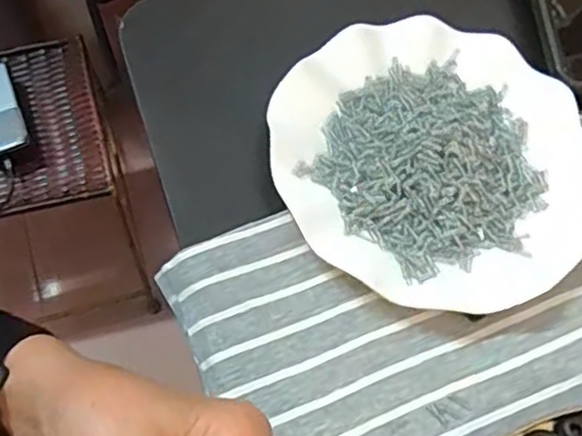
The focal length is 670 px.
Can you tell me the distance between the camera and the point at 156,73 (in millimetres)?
405

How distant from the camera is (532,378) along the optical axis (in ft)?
1.256

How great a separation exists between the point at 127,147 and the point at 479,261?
90.6 centimetres

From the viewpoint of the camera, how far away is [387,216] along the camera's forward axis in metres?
0.386

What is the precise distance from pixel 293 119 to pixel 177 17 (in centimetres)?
10.8

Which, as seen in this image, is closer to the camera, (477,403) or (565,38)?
(477,403)

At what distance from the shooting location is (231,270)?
0.377 meters

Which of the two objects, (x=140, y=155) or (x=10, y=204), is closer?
(x=10, y=204)

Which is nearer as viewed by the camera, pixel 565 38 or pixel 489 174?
pixel 489 174

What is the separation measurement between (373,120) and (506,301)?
4.98 inches

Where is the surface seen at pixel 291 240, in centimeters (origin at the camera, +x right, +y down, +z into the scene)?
(0.0, 1.2, 38.6)

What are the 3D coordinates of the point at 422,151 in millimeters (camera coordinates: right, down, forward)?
(74, -39, 396)

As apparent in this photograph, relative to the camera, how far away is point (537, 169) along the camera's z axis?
41.6 centimetres

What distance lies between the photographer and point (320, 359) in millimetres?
369

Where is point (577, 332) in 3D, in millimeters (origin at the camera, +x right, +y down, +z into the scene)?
(154, 61, 397)

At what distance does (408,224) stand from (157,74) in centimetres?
17.5

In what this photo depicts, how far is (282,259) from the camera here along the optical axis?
38.4 cm

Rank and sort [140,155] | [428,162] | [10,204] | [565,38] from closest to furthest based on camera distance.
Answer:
[428,162] → [565,38] → [10,204] → [140,155]

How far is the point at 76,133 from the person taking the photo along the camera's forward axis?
855 mm

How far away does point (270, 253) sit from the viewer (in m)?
0.384

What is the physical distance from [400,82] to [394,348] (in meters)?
0.163

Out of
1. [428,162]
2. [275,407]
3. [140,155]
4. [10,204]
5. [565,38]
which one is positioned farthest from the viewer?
[140,155]
